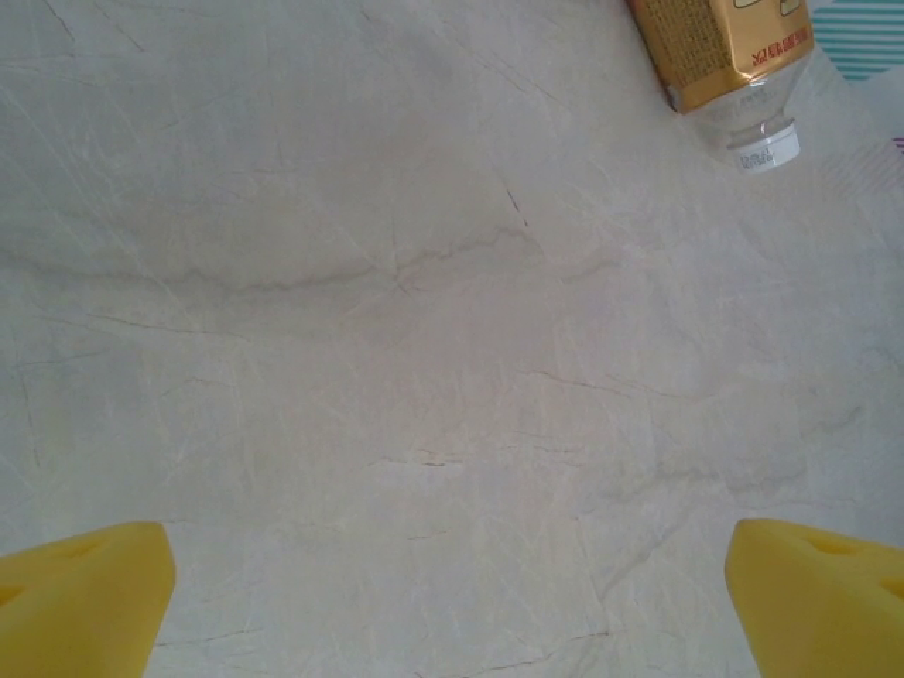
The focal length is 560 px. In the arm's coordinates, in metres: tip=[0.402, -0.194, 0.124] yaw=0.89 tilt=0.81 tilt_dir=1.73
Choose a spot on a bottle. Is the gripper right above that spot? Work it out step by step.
Bottle: pixel (721, 57)
Going straight down, the gripper lands at: (262, 482)
Offset right in the picture ≈ 0.189 m
Offset up in the picture ≈ 0.185 m
Picture right, in the arm's axes = (cos(yaw), sin(yaw)) = (cos(0.89), sin(0.89)) = (0.629, 0.777)
Picture up, in the arm's axes = (-sin(yaw), cos(yaw)) = (-0.777, 0.629)
Move = offset right × picture right + offset up × picture up = 0.189 × (0.629, 0.777) + 0.185 × (-0.777, 0.629) = (-0.025, 0.263) m
Target = tip + move = (0.402, -0.194) + (-0.025, 0.263) = (0.377, 0.069) m
Length of the move = √((-0.025)² + 0.263²) = 0.264 m
Lined up (within 0.02 m)? 0.264 ≥ 0.02, so no
